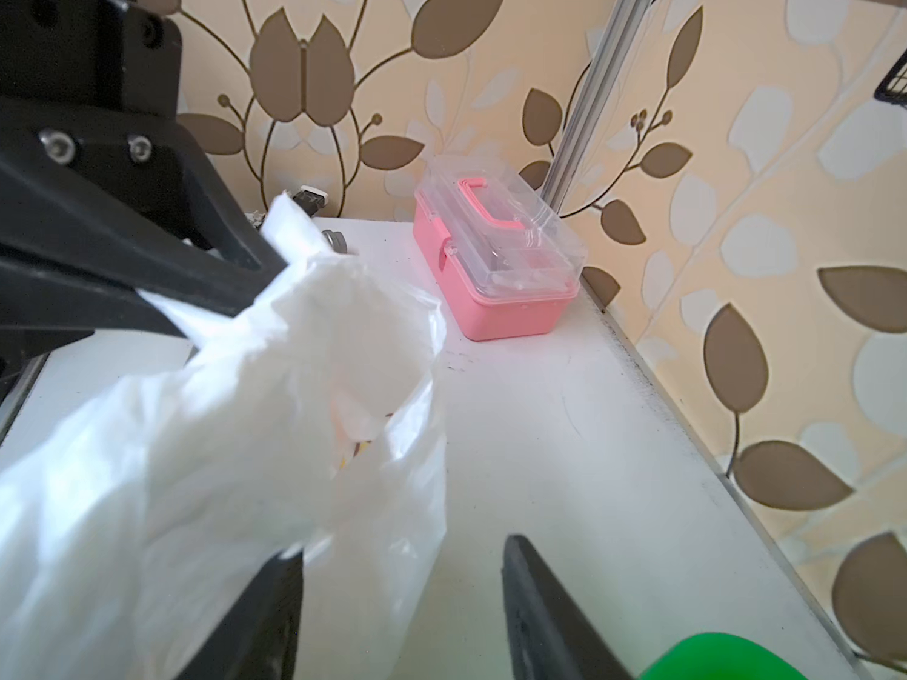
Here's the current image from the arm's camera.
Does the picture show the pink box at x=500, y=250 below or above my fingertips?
Above
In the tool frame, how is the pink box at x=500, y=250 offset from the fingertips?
Right by 0.118 meters, down by 0.049 meters, forward by 0.420 meters
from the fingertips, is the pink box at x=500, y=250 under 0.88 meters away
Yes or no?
Yes
